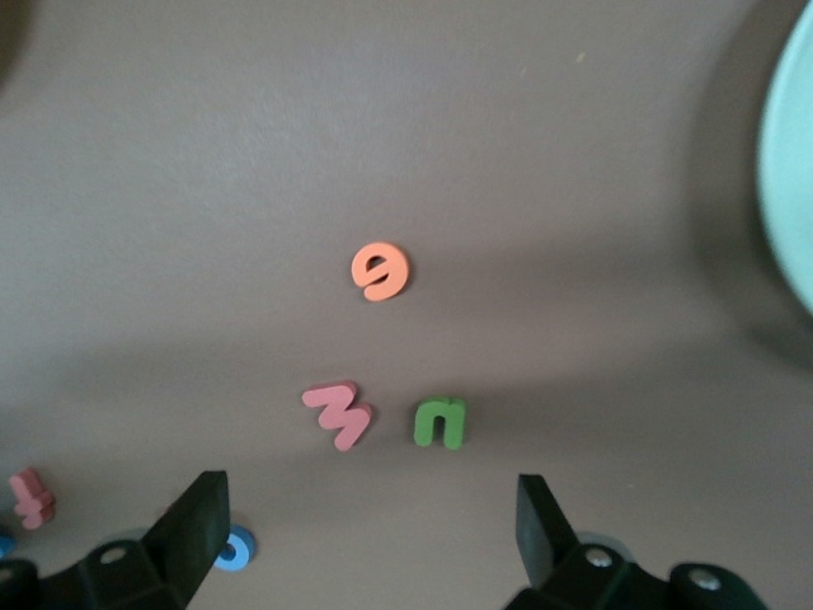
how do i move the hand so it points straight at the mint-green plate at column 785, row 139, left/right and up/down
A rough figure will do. I'd say 155 millimeters to the right and 120 millimeters up.
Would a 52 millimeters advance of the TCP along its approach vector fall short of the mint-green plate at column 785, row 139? No.
